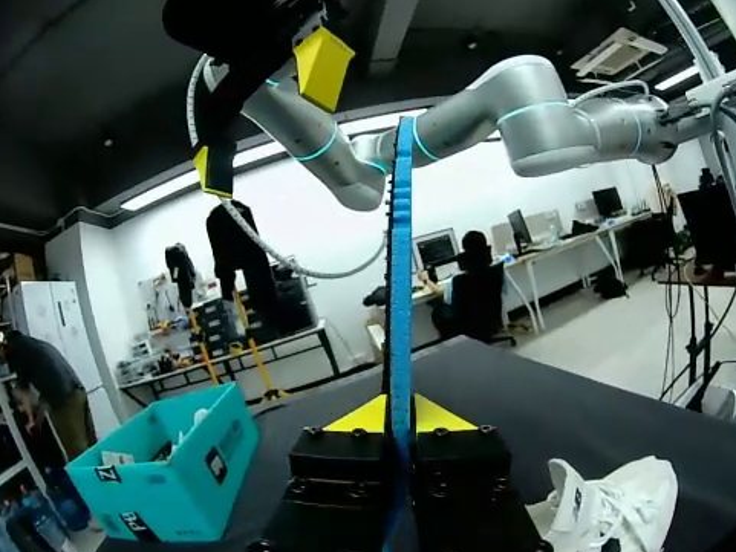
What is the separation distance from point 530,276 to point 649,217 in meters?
2.15

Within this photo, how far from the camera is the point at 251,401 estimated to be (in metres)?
3.24

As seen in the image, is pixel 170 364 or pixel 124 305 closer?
pixel 170 364

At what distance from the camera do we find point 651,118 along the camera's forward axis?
0.38 meters

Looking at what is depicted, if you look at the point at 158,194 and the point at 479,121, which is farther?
the point at 158,194

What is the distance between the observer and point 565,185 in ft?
11.74

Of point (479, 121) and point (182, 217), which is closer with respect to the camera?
point (479, 121)

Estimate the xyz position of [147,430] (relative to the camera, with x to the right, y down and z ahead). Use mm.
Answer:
(-568, 383, 607)

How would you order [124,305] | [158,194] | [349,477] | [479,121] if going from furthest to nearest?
1. [124,305]
2. [158,194]
3. [479,121]
4. [349,477]

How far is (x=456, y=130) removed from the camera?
469 mm

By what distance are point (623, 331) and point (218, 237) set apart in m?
3.17

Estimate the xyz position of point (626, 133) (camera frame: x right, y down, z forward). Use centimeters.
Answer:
(43.0, -24.5, 37.6)

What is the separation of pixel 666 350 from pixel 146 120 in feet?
16.33

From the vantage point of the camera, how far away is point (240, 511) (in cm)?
40.7

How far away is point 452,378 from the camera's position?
2.445 feet

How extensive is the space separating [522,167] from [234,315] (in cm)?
284.6

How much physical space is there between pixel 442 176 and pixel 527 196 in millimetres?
1114

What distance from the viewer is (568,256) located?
3600 mm

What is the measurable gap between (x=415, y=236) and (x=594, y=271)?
2626mm

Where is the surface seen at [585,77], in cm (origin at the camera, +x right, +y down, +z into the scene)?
(245.0, -234.3, 258.4)

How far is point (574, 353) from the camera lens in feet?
6.65

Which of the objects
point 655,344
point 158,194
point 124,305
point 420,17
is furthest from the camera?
point 124,305

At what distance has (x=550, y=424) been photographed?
0.41 m
